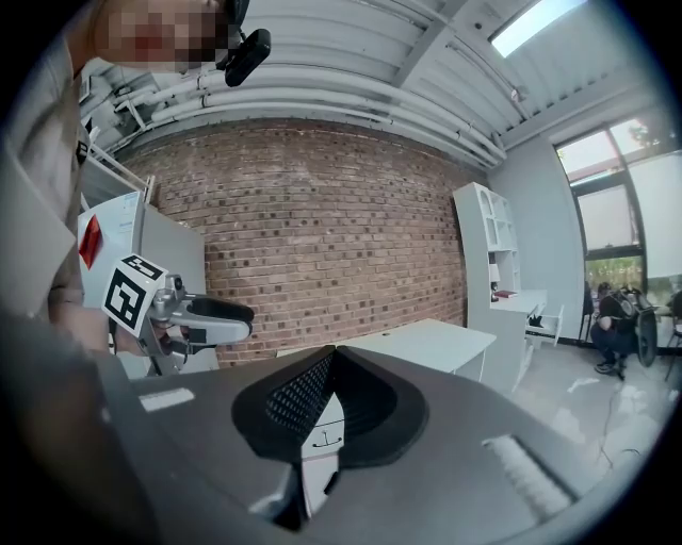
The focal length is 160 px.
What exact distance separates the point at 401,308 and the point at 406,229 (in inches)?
24.45

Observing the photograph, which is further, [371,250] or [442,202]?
[442,202]

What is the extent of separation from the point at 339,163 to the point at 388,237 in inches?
26.79

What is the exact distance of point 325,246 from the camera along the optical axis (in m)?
1.034

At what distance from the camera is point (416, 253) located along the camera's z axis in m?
1.223

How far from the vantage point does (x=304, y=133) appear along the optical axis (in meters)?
1.031

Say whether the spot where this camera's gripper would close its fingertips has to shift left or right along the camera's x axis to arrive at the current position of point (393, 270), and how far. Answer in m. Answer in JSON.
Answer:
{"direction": "right", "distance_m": 0.411}

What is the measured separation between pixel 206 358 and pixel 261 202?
97.8 cm

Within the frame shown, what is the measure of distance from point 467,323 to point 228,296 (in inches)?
79.99

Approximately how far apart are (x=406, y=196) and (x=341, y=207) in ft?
1.975

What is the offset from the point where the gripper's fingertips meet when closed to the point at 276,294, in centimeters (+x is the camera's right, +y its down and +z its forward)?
(-37.6, 9.6, 83.5)

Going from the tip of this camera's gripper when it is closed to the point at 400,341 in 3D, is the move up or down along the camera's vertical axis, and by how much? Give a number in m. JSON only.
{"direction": "down", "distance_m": 0.392}

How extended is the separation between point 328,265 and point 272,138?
3.473 ft

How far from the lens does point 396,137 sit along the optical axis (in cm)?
126.7

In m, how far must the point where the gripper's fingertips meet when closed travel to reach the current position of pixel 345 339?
1.021

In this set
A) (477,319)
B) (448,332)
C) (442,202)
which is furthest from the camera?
(442,202)

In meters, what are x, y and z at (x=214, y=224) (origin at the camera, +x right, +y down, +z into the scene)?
(-0.790, -0.292, 0.854)

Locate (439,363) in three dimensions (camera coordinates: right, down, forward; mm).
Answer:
(468, 437, 618)

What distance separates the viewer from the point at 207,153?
83.0cm

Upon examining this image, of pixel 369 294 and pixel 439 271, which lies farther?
pixel 439 271

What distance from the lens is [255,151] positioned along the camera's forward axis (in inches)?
36.63

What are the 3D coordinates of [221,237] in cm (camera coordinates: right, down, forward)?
(-73.6, -20.1, 86.5)

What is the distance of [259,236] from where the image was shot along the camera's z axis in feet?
3.051

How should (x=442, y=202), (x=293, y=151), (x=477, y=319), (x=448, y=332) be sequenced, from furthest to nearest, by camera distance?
(x=442, y=202), (x=477, y=319), (x=293, y=151), (x=448, y=332)

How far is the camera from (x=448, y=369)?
0.558m

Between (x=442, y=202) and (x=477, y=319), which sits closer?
(x=477, y=319)

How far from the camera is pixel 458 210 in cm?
129.1
